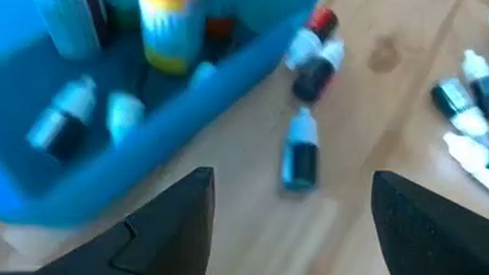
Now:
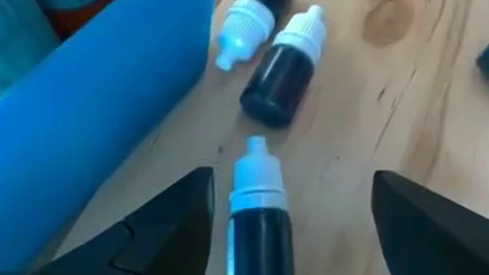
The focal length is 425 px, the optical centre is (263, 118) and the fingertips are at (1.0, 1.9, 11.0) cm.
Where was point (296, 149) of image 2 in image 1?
[321, 119]
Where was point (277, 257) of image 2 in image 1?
[312, 166]
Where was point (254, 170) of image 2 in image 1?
[303, 124]
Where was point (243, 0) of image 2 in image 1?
[306, 30]
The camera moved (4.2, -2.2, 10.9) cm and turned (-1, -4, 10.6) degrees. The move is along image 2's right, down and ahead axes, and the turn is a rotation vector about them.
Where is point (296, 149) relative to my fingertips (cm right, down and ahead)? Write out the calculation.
Match in image 1: (321, 119)
Lens distortion: small
Without the rotation = (321, 119) rotated by (1, 4, -10.6) degrees = (350, 98)
Parallax in x = 350 - 296 = 54 px
Pixels from centre = 350 - 263 = 87 px
Depth = (focal length × move right - pixels from centre × move ahead) / parallax = (425 × 4.2 - 87 × 10.9) / 54 = (1785 - 948.3) / 54 = 836.7 / 54 = 15.5 cm
Right of the camera = (x - centre x) × depth / focal length = (296 - 263) × 15.5 / 425 = 1.2 cm
Down from the camera = (y - centre y) × depth / focal length = (149 - 118) × 15.5 / 425 = 1.1 cm
Offset = (right, down, depth) - fingertips = (1.2, 1.1, 15.5) - (1.0, 1.9, 11.0) = (0.2, -0.8, 4.5) cm
If I closed now, would that point be between the fingertips? no
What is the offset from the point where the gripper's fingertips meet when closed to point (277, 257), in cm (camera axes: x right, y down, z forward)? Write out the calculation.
Match in image 1: (312, 166)
Lens distortion: small
Without the rotation = (312, 166) rotated by (1, 4, -10.6) degrees = (350, 146)
Parallax in y = 146 - 257 = -111 px
Pixels from centre = 146 - 118 = 28 px
Depth = (focal length × move down - pixels from centre × move ahead) / parallax = (425 × (-2.2) - 28 × 10.9) / (-111) = (-935 - 305.2) / (-111) = -1240.2 / (-111) = 11.2 cm
Right of the camera = (x - centre x) × depth / focal length = (277 - 263) × 11.2 / 425 = 0.4 cm
Down from the camera = (y - centre y) × depth / focal length = (257 - 118) × 11.2 / 425 = 3.7 cm
Offset = (right, down, depth) - fingertips = (0.4, 3.7, 11.2) - (1.0, 1.9, 11.0) = (-0.6, 1.8, 0.2) cm
If I closed now, would that point be between the fingertips? maybe
